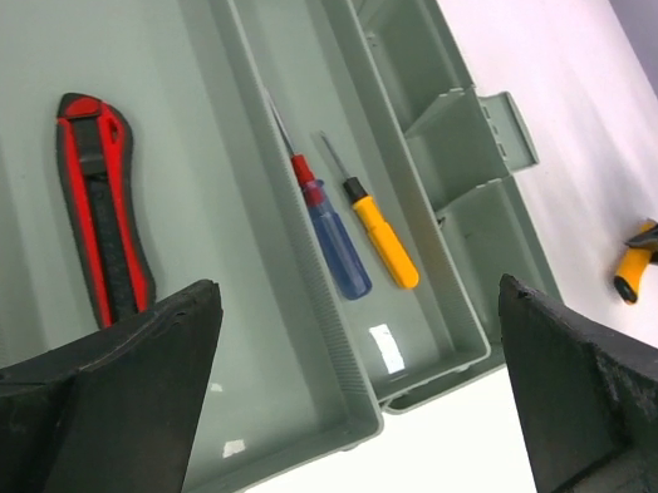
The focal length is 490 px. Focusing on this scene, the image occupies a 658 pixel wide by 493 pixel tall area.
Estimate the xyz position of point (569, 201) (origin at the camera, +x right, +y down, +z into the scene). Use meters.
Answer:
(0.320, -0.060, 0.634)

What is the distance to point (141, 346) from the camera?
0.323ft

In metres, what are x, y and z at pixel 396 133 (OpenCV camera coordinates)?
(0.054, -0.090, 0.387)

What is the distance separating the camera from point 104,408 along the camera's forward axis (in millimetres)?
86

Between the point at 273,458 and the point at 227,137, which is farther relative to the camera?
the point at 227,137

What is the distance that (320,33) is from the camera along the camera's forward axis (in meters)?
0.434

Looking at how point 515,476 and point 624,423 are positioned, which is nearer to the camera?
point 624,423

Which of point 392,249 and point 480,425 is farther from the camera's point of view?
point 480,425

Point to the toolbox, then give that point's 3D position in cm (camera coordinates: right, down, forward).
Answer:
[21,77], at (-17.9, -9.9, 29.0)

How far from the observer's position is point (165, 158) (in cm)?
30.2

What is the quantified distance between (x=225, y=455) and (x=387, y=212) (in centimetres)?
22.4

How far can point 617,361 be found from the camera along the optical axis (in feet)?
0.268

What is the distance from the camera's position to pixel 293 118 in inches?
15.98

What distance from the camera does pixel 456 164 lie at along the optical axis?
1.766 feet

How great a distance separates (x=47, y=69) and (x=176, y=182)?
101 mm

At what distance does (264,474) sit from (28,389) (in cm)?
20.9

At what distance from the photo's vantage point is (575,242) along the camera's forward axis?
0.618 m

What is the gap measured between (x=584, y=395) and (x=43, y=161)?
0.967ft
